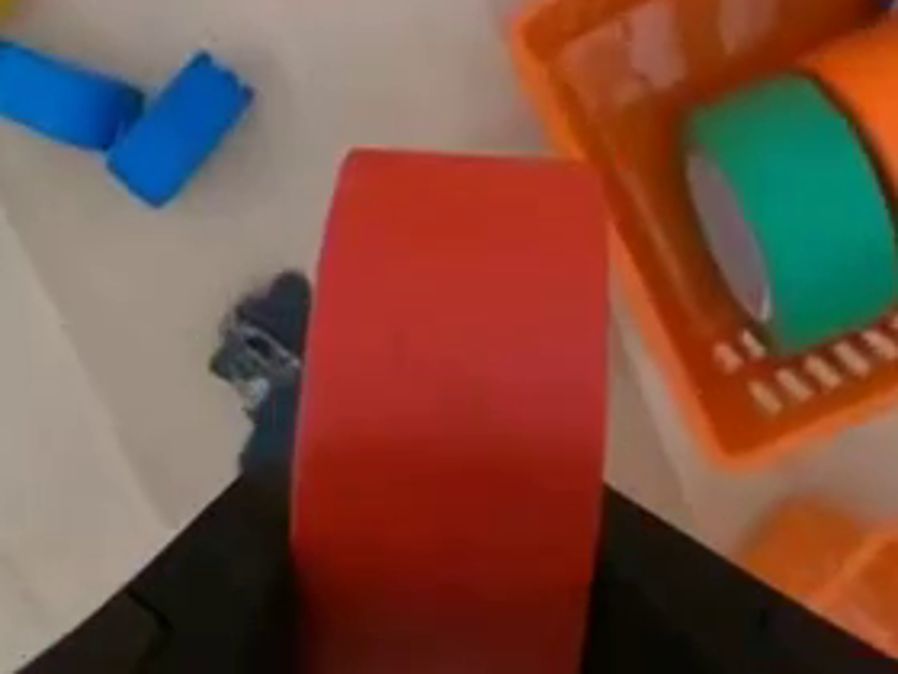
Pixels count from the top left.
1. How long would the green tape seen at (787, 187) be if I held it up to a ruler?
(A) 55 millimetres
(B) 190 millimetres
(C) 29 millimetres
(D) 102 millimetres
(A)
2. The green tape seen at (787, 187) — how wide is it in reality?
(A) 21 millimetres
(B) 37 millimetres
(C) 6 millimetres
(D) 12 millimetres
(B)
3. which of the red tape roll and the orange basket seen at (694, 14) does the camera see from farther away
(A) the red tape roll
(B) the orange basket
(B)
